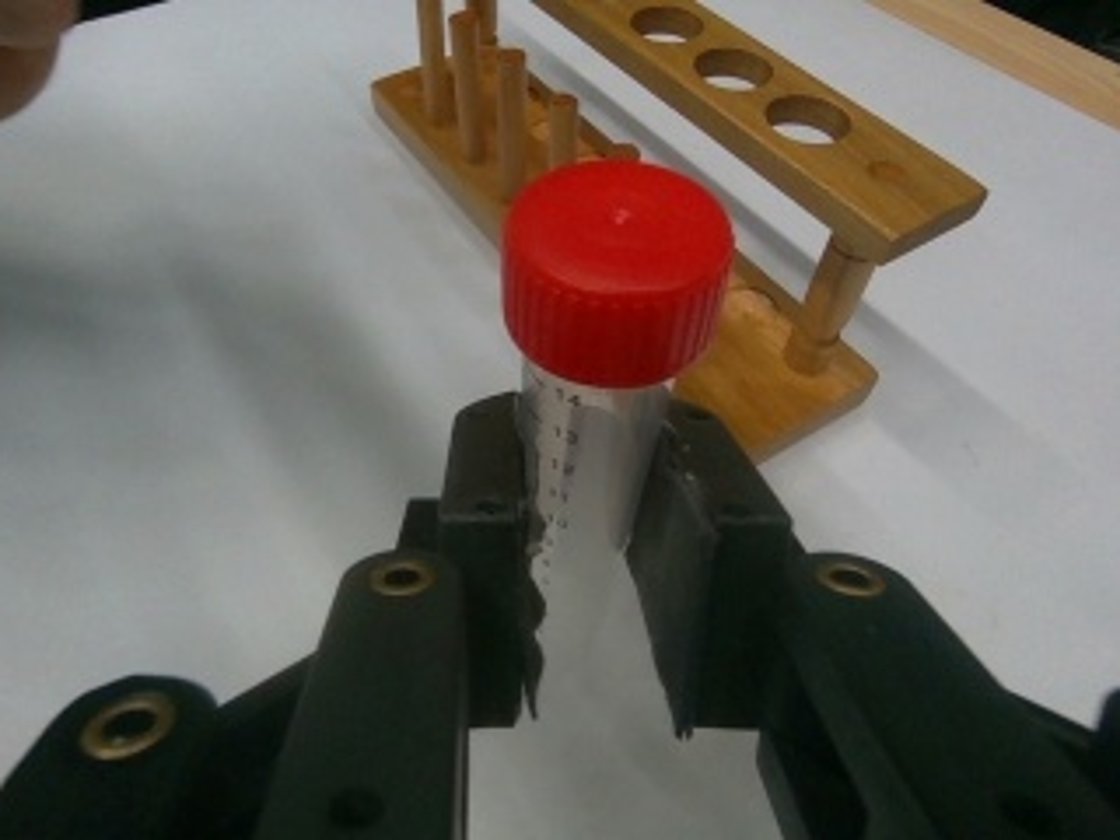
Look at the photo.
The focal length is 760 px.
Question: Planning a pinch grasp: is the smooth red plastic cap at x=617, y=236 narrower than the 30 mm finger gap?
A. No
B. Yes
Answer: B. Yes

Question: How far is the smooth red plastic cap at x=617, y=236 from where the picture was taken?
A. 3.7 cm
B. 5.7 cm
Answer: B. 5.7 cm

